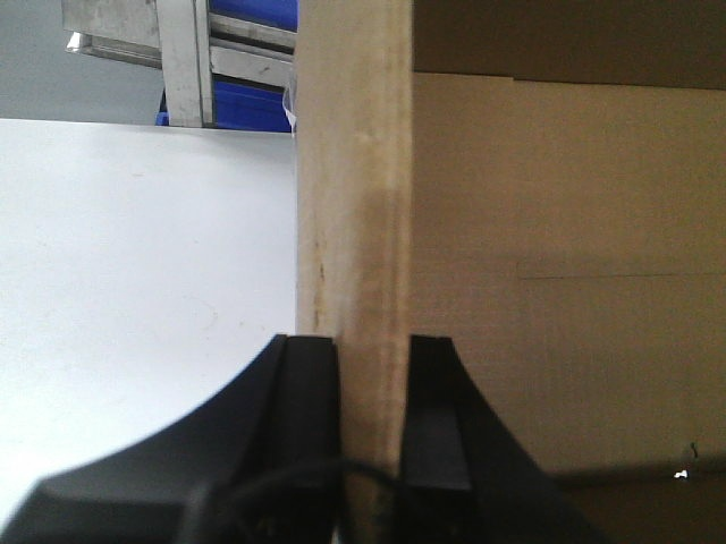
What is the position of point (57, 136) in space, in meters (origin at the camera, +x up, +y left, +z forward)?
(0.152, 0.406, 0.784)

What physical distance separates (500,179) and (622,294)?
0.104 metres

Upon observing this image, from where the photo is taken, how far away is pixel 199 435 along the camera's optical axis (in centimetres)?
7.4

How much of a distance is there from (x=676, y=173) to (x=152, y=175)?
604 mm

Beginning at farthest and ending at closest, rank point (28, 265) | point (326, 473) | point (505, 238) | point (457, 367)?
point (28, 265)
point (505, 238)
point (457, 367)
point (326, 473)

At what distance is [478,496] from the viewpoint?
67mm

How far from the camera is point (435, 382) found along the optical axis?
0.096 meters

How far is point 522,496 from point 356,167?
0.172 ft

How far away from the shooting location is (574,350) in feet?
1.144

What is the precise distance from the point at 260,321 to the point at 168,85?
388mm

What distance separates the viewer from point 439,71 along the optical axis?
362 millimetres

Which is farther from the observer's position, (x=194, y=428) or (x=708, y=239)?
(x=708, y=239)

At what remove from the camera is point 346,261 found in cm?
9.7

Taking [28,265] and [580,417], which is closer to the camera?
[580,417]

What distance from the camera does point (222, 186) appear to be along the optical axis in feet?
2.462

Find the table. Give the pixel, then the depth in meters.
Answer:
(135, 283), 0.606 meters

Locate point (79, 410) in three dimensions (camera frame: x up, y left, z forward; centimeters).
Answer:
(-14.4, 23.5, 49.1)

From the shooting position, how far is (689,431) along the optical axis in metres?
0.363
